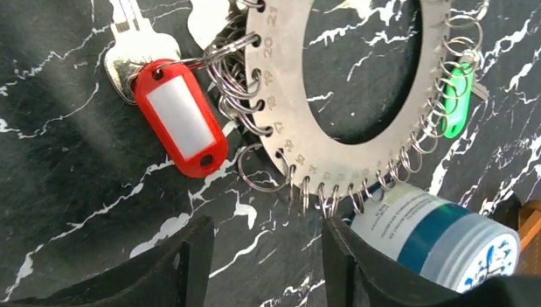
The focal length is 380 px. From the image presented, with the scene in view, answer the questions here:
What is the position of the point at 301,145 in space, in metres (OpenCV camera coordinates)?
(0.014, -0.003, 0.162)

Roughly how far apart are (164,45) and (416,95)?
0.138m

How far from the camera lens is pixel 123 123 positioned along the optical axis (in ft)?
0.437

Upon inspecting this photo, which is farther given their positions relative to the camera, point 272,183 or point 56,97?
point 272,183

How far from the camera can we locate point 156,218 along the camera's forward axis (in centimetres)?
15.0

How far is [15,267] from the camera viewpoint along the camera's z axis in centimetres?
12.7

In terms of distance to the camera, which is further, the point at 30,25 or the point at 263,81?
the point at 263,81

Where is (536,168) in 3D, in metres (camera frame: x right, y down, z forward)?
(0.253, 0.014, 0.348)

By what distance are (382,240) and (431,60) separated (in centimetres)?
10.3

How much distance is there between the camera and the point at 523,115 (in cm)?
30.0

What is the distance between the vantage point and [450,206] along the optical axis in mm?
194

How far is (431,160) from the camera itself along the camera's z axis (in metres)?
0.245

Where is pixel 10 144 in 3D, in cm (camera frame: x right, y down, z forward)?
(-7.8, -0.2, 11.7)

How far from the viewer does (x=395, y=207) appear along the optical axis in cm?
20.2

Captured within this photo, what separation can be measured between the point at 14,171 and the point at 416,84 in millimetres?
185

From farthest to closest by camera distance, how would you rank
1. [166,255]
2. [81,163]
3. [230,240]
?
[230,240], [81,163], [166,255]

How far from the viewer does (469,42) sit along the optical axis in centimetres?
22.8

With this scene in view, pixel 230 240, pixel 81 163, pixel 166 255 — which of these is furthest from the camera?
pixel 230 240

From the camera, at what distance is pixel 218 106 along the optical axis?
0.494 ft

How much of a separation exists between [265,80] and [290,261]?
103mm

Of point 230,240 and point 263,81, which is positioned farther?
point 230,240

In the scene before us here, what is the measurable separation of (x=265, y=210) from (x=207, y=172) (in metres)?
0.039

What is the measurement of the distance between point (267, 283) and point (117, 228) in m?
0.086
